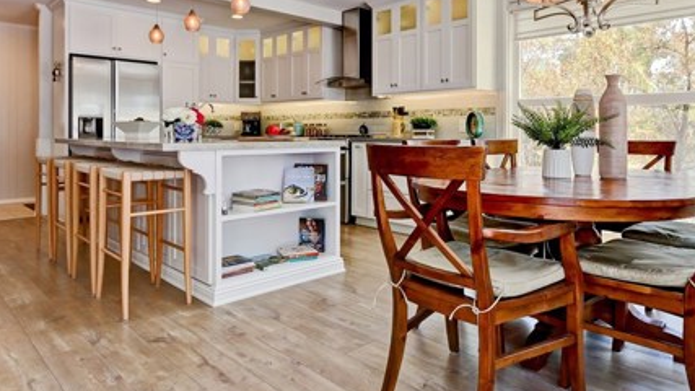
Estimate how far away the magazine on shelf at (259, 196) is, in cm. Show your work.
Opposite edges: (231, 196), (280, 196)
Physical size: about 30.5 cm
Size in the image = 280 - 231 = 49 px
Focal length: about 490 px
Distance = focal length * physical size / size in the image = 490 * 30.5 / 49 = 305.0 cm
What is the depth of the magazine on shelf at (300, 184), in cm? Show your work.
Opposite edges: (298, 166), (298, 203)
Physical size: about 24.5 cm
Size in the image = 203 - 166 = 37 px
Distance = focal length * physical size / size in the image = 490 * 24.5 / 37 = 324.5 cm
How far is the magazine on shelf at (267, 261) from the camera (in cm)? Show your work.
Opposite edges: (254, 264), (284, 257)
Physical size: about 19.8 cm
Size in the image = sqrt((284 - 254)^2 + (264 - 257)^2) = 31 px
Distance = focal length * physical size / size in the image = 490 * 19.8 / 31 = 313.0 cm
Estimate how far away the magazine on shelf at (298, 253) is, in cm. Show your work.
Opposite edges: (278, 253), (319, 251)
Physical size: about 27.1 cm
Size in the image = sqrt((319 - 278)^2 + (253 - 251)^2) = 41 px
Distance = focal length * physical size / size in the image = 490 * 27.1 / 41 = 323.9 cm
